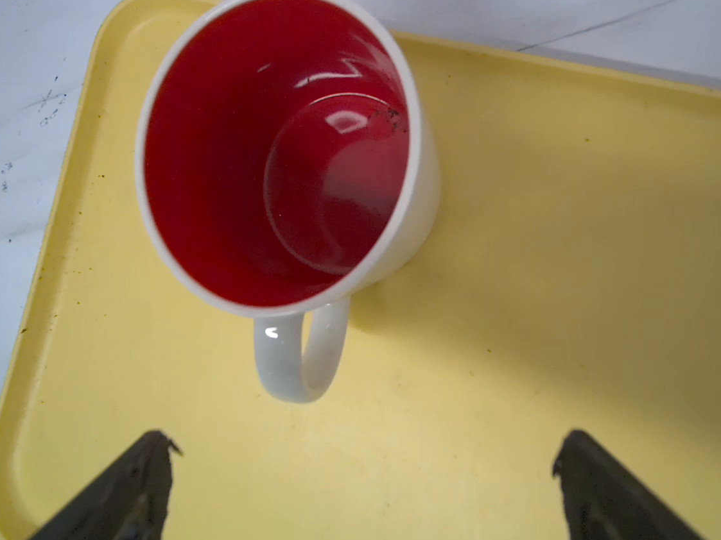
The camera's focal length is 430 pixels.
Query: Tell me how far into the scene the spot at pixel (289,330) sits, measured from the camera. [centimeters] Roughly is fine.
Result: 13 cm.
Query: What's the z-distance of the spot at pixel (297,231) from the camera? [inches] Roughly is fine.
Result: The spot at pixel (297,231) sits about 7 in away.
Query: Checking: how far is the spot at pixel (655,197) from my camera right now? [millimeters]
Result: Approximately 161 mm.
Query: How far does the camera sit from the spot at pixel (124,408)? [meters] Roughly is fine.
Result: Estimated at 0.22 m.
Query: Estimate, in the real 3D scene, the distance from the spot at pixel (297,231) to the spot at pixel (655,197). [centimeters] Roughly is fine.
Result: Straight line: 14 cm.
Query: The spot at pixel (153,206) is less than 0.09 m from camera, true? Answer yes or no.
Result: No
